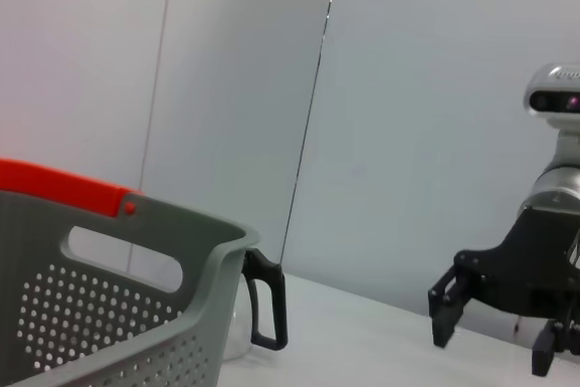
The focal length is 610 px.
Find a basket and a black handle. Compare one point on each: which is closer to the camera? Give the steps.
Basket: at (98, 359), depth: about 26.1 cm
Black handle: at (258, 268), depth: about 64.2 cm
Comparison: 26.1 < 64.2
Closer to the camera: basket
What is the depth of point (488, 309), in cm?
95.7
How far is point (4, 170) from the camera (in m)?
0.480
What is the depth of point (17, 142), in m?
0.521
